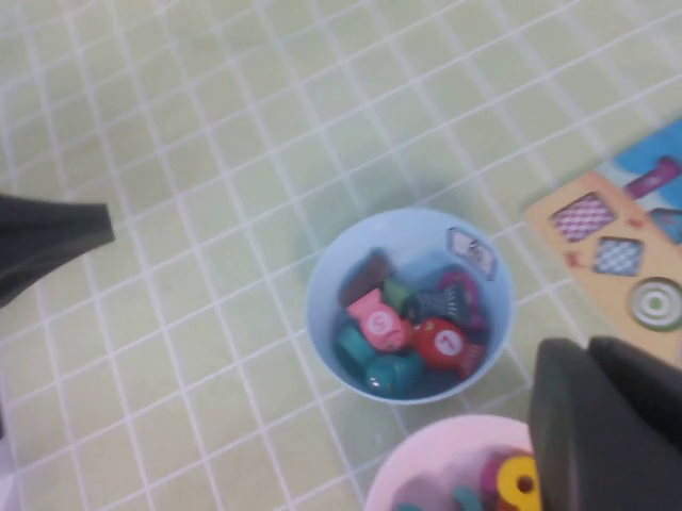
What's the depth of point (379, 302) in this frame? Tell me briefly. Depth: 39.5 cm.
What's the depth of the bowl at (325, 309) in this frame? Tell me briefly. Depth: 39.0 cm.
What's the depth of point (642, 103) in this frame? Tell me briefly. Depth: 43.8 cm.
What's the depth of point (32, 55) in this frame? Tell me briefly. Depth: 59.9 cm.
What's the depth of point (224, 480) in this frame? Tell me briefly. Depth: 38.6 cm.
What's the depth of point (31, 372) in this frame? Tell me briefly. Depth: 44.7 cm.
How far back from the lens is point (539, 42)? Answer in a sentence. The depth is 48.0 cm.
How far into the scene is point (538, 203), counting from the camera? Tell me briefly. Around 42.2 cm.
